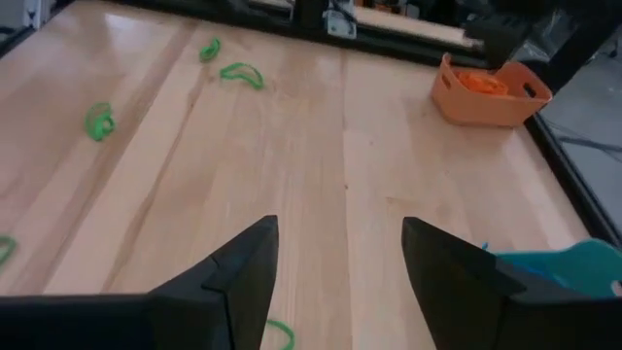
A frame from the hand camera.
* **lateral and vertical end effector move to the corner teal basket seen at column 584, row 266 (inches; use signs: + is right and down):** (10, 5)
* **gap fingertips the orange basket seen at column 469, row 107 (inches):** 16
* **the corner teal basket seen at column 584, row 266 z-depth (inches):** 12
